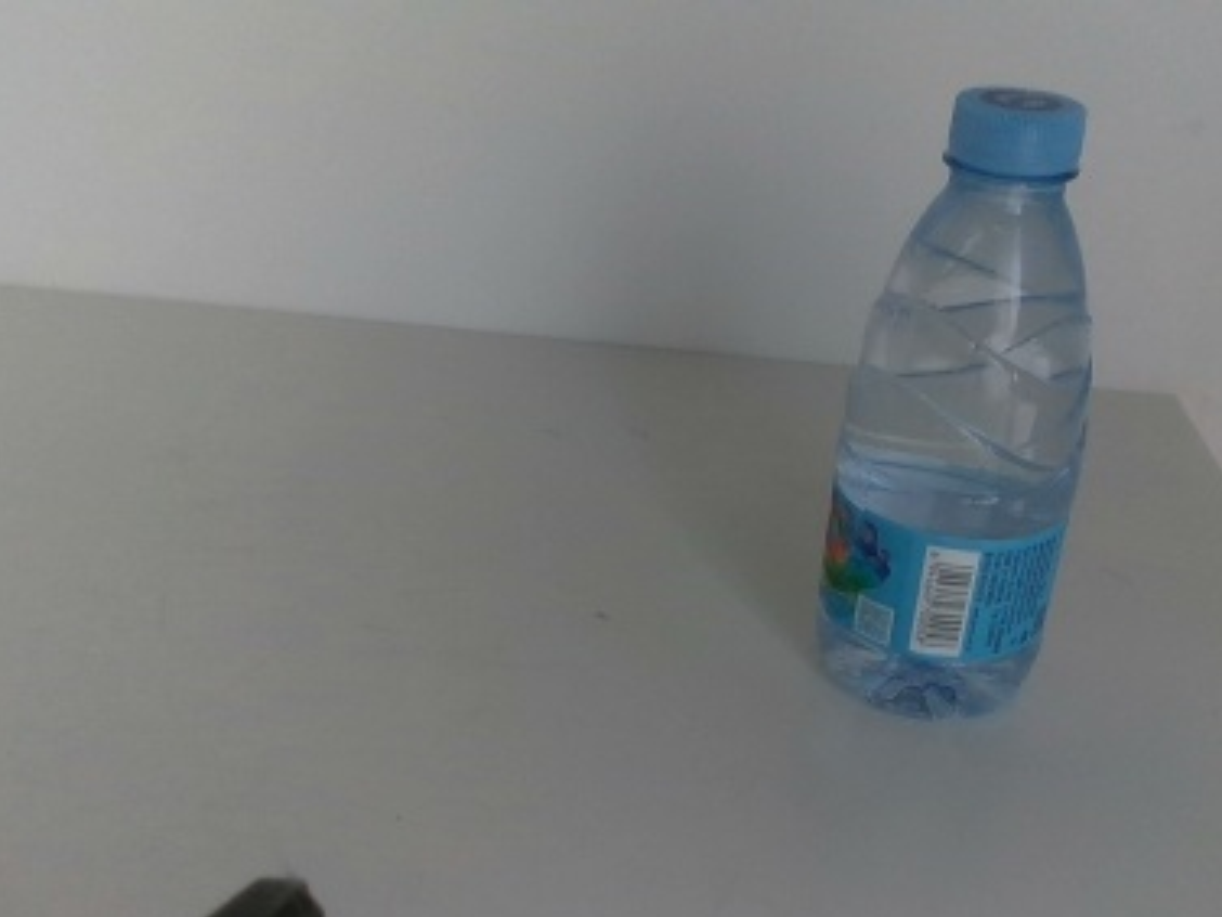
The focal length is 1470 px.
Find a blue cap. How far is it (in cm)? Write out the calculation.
Location: (1015, 141)
Edge pixels: (953, 125), (1079, 141)
Span in the image = √((1079 − 953)² + (141 − 125)²) = 127 px
True span ≈ 3.0 cm
Distance from the camera = focal length × true span ÷ span in the image = 1470 × 3.0 ÷ 127 = 34.7 cm
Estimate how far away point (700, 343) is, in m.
0.639
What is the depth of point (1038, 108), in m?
0.351
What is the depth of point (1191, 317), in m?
0.624
